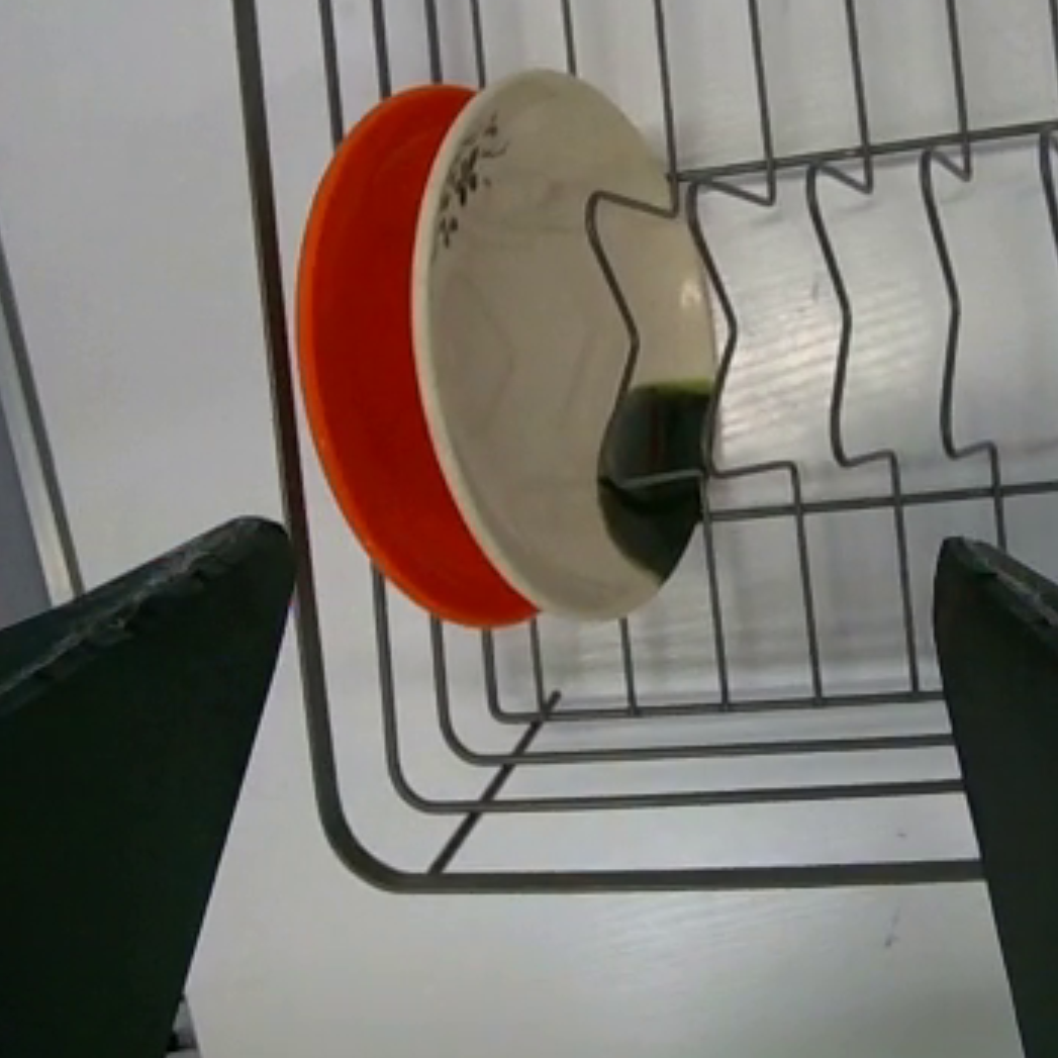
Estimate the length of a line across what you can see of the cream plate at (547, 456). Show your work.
Physical size ≈ 14.1 cm
Edges: (563, 74), (563, 613)
Apparent size = 613 - 74 = 539 px
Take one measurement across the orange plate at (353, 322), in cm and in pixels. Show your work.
Physical size ≈ 12.3 cm
Edges: (371, 114), (432, 610)
Apparent size = sqrt((432 - 371)^2 + (610 - 114)^2) = 500 px
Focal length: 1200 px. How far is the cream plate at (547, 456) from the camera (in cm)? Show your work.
Depth = focal length * physical size / apparent size = 1200 * 14.1 / 539 = 31.4 cm
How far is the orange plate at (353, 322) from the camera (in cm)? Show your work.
Depth = focal length * physical size / apparent size = 1200 * 12.3 / 500 = 29.5 cm
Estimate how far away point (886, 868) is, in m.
0.386
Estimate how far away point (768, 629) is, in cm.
39.7
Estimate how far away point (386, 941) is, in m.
0.424
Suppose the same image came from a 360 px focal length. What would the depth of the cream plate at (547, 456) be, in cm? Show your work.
Depth = focal length * physical size / apparent size = 360 * 14.1 / 539 = 9.4 cm
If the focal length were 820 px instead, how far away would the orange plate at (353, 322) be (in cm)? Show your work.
Depth = focal length * physical size / apparent size = 820 * 12.3 / 500 = 20.2 cm
